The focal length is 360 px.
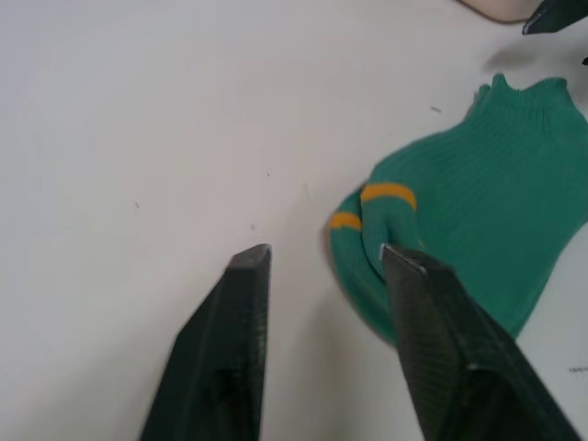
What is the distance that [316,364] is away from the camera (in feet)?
0.36

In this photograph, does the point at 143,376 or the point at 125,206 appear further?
the point at 125,206

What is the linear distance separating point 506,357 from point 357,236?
0.08 meters

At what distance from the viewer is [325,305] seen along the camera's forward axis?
124 millimetres

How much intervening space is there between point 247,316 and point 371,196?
0.09m

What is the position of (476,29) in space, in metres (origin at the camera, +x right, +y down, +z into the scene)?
(0.148, -0.155, 0.298)

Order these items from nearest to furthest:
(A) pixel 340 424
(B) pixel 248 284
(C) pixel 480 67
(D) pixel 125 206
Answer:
(B) pixel 248 284 → (A) pixel 340 424 → (D) pixel 125 206 → (C) pixel 480 67

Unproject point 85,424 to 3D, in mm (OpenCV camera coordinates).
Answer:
(-53, 52, 92)

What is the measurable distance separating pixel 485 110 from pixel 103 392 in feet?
0.75

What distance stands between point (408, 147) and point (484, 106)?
0.08 m

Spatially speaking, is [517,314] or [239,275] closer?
[239,275]

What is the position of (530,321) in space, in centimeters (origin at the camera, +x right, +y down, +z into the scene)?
(8.7, 3.8, 13.5)

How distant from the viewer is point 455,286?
71 millimetres

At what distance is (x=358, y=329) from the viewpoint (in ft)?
0.39

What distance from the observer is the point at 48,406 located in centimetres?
9.3

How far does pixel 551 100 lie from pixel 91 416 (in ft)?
0.95

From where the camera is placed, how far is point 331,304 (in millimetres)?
124

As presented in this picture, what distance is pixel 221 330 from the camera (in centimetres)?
6.4

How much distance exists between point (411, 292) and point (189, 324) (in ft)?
0.15

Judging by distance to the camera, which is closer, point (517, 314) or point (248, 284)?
point (248, 284)

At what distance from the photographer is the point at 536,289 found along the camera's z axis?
144 mm

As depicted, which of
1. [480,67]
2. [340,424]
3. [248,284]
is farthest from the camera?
[480,67]

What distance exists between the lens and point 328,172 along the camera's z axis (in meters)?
0.16
